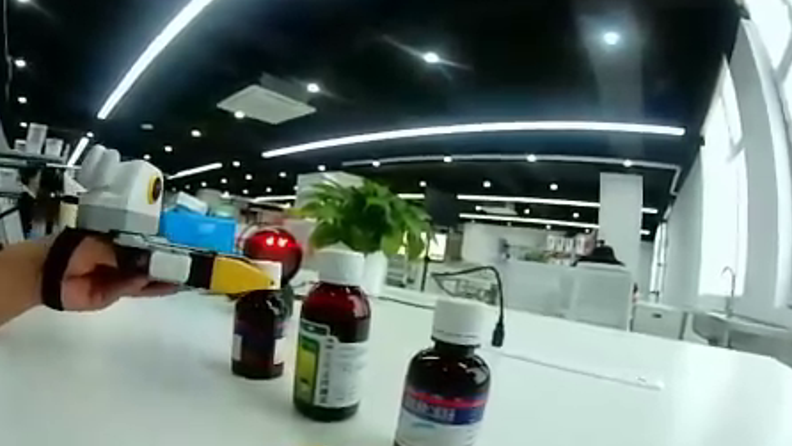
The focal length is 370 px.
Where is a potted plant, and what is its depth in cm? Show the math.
Location: (368, 217)
Edges: (320, 185), (398, 253)
Size in pixels = √((398 - 320)² + (253 - 185)²) = 103 px
Actual size ≈ 28.3 cm
Distance from the camera = focal length × actual size / size in pixels = 370 × 28.3 / 103 = 101.7 cm
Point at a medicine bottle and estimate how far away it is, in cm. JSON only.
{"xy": [446, 377], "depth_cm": 18.2}
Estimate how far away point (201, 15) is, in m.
2.440
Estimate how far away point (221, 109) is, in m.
4.300
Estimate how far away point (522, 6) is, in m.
2.038
